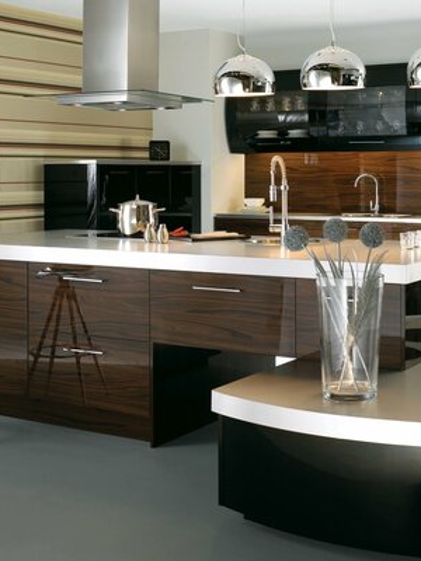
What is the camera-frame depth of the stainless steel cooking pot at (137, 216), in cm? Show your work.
Edge pixels: (117, 228), (164, 207)
Physical span across the view ≈ 29.1 cm
Span in pixels = √((164 − 117)² + (228 − 207)²) = 51 px
Focal length ≈ 930 px
Depth = focal length × physical span / span in pixels = 930 × 29.1 / 51 = 530.6 cm
